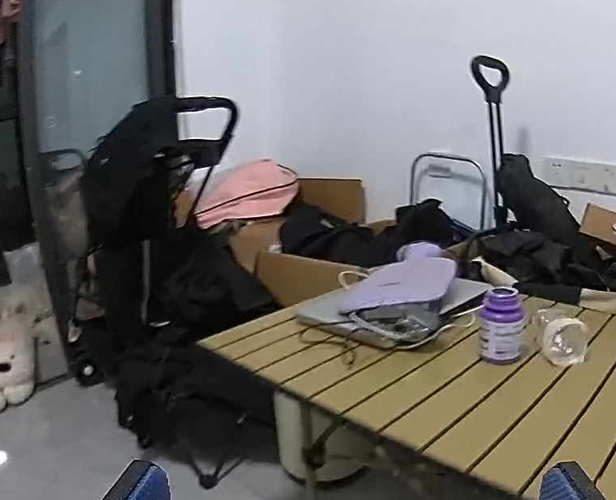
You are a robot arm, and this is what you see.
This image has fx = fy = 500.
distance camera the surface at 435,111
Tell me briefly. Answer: Approximately 1.57 meters.
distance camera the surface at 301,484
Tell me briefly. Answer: Approximately 1.10 meters.
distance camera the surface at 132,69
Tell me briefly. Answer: Approximately 1.87 meters.
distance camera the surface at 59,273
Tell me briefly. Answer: Approximately 1.75 meters.
